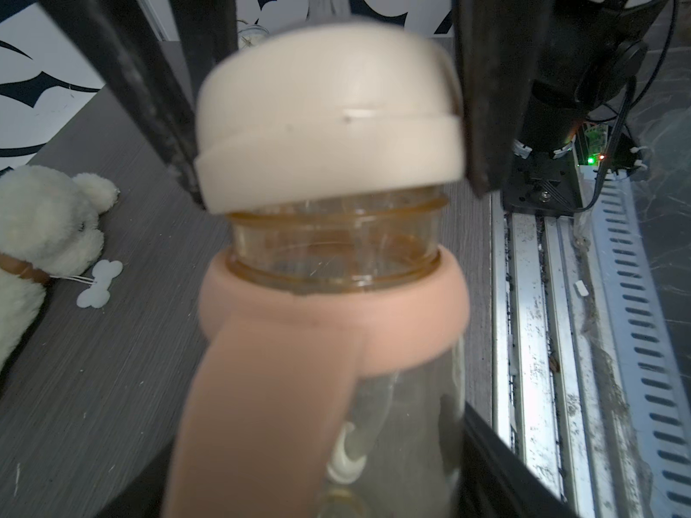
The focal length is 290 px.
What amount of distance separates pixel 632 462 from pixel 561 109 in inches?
10.82

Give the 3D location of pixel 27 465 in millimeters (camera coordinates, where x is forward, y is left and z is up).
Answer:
(240, 275, -167)

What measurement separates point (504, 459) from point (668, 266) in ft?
1.063

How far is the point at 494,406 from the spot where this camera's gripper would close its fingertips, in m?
0.199

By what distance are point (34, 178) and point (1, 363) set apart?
17.0 cm

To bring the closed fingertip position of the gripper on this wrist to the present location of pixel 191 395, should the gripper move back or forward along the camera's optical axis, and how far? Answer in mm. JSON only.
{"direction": "back", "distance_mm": 41}

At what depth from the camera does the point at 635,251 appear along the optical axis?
0.935ft

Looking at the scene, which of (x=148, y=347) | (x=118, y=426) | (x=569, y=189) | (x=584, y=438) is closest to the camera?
(x=584, y=438)

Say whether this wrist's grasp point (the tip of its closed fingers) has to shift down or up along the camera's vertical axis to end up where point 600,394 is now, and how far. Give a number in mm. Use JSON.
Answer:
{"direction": "down", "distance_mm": 50}

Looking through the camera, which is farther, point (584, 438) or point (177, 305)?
point (177, 305)

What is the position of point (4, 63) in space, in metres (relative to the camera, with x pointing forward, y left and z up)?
(0.431, 0.560, 0.300)

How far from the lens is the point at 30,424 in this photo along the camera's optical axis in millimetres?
255

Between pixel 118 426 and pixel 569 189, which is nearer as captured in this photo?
pixel 118 426

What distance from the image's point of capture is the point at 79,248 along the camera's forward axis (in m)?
0.302

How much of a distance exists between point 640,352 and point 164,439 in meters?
0.331

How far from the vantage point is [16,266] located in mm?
263

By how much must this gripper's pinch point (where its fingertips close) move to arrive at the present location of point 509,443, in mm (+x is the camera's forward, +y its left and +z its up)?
(131, -126, -82)

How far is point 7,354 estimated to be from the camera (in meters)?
0.264

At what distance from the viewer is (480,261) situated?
0.299 meters

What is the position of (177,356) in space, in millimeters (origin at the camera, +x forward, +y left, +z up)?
(274, 163, -88)

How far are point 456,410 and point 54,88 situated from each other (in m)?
0.782

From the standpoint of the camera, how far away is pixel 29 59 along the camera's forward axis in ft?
1.499

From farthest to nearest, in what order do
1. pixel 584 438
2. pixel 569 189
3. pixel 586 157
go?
pixel 586 157, pixel 569 189, pixel 584 438

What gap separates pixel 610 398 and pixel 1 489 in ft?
1.629

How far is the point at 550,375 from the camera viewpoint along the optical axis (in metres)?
0.247

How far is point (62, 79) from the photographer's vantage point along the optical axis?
1.661ft
